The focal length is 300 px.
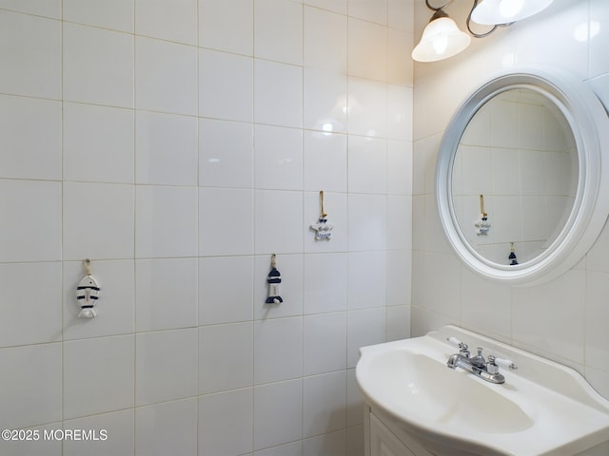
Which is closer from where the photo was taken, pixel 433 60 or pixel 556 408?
pixel 556 408

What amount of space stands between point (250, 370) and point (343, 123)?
1112 millimetres

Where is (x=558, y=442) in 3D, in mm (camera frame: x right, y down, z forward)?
(581, 492, 686)

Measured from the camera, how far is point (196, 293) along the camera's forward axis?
112cm

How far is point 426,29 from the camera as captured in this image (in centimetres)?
111

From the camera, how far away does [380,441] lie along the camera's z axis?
3.41ft

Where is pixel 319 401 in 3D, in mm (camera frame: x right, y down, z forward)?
(64, 752, 1296)

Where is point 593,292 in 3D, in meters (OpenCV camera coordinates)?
(0.78, 0.17, 0.81)

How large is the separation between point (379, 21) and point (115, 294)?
1588 mm

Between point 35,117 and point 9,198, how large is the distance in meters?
0.27

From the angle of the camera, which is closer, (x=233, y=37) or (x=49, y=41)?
(x=49, y=41)

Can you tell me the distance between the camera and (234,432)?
1166 millimetres

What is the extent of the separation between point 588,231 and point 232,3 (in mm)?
1402

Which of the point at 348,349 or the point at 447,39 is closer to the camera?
the point at 447,39

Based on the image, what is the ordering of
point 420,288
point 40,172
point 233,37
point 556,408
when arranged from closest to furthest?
point 556,408 → point 40,172 → point 233,37 → point 420,288

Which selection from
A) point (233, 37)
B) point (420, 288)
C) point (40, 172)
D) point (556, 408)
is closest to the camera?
point (556, 408)

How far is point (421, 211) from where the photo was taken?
1421 millimetres

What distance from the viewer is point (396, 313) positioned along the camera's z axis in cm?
145

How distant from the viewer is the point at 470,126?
46.1 inches

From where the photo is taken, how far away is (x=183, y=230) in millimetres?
1096

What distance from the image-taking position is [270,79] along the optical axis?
1209mm

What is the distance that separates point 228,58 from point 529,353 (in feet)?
4.85

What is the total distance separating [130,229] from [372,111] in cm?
112
